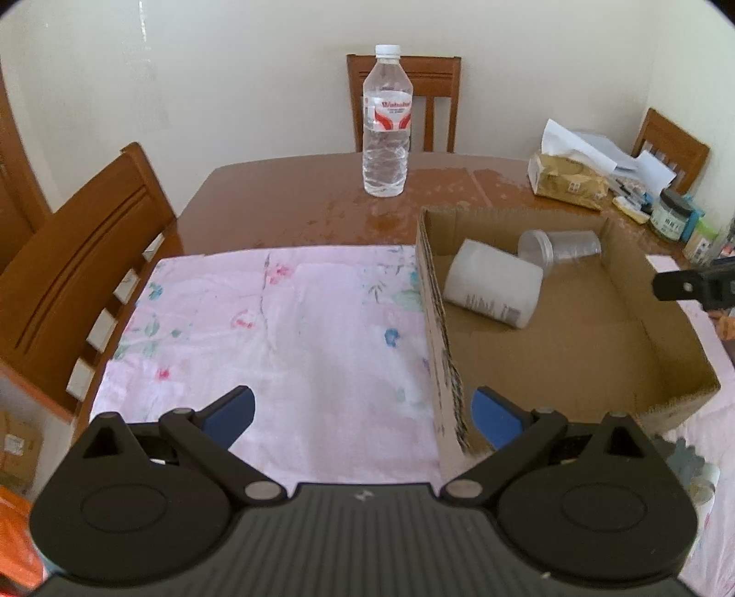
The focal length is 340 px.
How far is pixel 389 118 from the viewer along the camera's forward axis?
15.33 inches

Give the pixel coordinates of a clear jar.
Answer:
(561,248)

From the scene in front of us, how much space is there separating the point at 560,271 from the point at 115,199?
606 mm

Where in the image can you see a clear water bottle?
(387, 124)

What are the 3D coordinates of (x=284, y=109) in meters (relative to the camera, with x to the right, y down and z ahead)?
(-0.285, -0.717, 1.059)

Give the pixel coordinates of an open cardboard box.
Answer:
(662, 331)

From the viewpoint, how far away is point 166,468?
0.060 meters

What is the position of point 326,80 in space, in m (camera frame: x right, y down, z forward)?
(-0.130, -0.791, 0.991)

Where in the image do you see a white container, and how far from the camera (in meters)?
(494, 285), 0.281 meters

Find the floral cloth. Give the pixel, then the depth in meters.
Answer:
(276, 340), 0.306 meters

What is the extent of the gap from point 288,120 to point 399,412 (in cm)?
117.3

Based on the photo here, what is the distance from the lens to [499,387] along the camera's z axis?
9.99 inches

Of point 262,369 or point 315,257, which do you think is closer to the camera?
point 262,369

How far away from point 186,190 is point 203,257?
1.129m

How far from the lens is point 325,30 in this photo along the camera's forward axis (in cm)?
85.2

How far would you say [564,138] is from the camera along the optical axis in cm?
41.6

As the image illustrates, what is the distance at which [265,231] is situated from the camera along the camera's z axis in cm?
43.2

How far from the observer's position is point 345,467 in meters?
0.229

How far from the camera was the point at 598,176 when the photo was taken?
43.3 cm

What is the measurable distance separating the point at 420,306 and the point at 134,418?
0.295 m

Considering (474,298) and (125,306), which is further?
(125,306)

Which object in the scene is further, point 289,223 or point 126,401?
point 289,223
